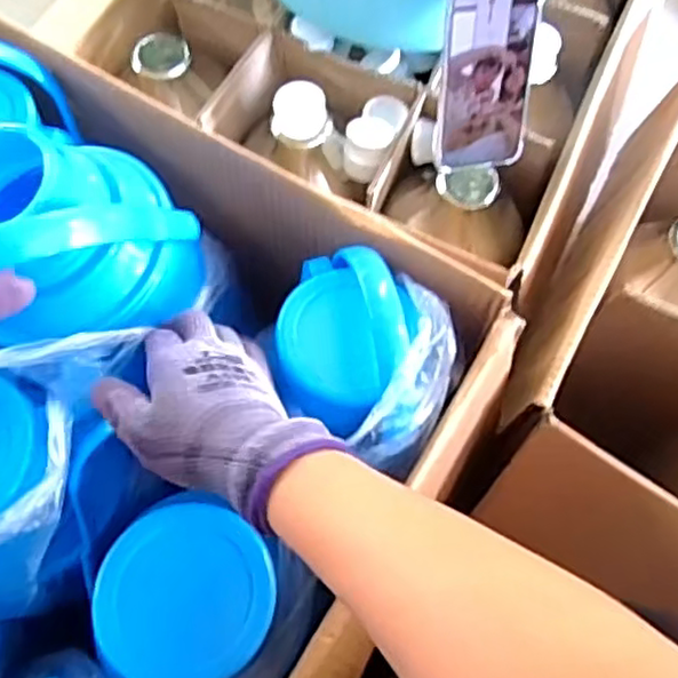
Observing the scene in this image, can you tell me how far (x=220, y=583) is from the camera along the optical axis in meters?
0.454

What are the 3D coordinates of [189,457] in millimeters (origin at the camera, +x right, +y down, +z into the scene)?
(-77, 61, 401)

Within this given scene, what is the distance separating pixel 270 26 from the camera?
27.16 inches

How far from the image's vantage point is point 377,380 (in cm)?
46.8

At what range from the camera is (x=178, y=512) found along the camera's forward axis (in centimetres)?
45.9

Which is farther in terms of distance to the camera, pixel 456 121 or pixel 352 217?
pixel 456 121

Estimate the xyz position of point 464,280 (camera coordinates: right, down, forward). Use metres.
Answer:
(0.086, -0.040, 0.515)

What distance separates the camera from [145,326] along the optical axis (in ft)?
1.683

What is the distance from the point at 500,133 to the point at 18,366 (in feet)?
1.342

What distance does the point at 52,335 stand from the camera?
0.489m

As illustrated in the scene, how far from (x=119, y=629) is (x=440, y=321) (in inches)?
10.11

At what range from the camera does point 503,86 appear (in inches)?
23.35

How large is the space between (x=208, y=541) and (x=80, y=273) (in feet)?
0.610

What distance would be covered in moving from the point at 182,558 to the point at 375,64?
0.471 m

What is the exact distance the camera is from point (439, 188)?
64.0 centimetres

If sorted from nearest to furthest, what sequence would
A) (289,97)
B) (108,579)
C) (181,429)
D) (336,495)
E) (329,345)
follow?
(336,495) < (181,429) < (108,579) < (329,345) < (289,97)

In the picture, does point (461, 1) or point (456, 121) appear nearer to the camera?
point (461, 1)

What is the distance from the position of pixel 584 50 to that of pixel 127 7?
17.92 inches

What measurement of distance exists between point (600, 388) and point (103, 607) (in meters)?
0.485

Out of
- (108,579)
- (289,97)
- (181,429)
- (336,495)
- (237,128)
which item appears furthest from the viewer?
(237,128)

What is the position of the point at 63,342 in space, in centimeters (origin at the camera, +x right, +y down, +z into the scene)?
(-17.4, 0.2, 48.8)

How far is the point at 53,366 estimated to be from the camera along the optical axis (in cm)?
49.6

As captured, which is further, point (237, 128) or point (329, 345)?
point (237, 128)
